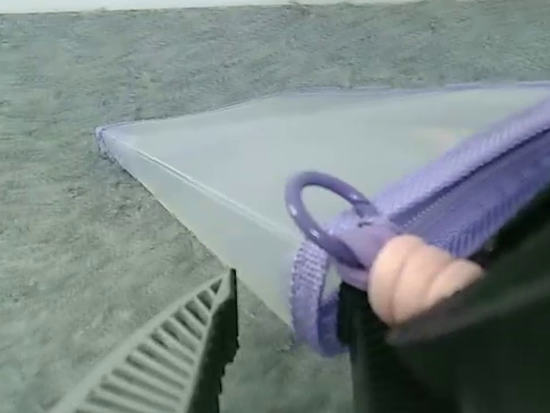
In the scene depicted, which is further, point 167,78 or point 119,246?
point 167,78

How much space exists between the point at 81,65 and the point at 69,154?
95 mm

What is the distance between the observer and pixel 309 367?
22.1 centimetres

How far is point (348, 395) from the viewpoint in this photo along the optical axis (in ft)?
0.704

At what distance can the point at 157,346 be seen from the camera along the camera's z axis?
98 millimetres

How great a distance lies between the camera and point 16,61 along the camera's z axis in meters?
0.355

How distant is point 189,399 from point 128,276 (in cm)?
16.8

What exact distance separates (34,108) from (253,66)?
0.152 metres

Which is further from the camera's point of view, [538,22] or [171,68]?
[538,22]

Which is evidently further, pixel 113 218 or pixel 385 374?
pixel 113 218

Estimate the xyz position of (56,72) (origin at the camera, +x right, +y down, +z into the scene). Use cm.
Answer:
(-15.0, -9.2, 35.3)

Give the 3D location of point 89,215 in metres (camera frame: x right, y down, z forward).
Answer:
(-0.097, 0.004, 0.268)

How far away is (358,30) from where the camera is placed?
1.417 ft

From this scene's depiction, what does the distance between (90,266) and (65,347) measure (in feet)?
0.138

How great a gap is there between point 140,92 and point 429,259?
0.973 ft

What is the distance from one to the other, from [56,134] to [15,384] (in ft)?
0.514

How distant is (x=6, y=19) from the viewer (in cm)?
39.1

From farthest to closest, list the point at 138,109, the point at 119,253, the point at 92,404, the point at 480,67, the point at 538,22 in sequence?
1. the point at 538,22
2. the point at 480,67
3. the point at 138,109
4. the point at 119,253
5. the point at 92,404

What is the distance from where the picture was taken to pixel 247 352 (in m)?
0.224

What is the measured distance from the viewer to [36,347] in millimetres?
216

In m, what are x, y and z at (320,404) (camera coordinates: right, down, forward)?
(0.019, 0.081, 0.211)

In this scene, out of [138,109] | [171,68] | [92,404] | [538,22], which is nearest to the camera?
[92,404]

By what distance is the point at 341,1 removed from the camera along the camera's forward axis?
466 mm
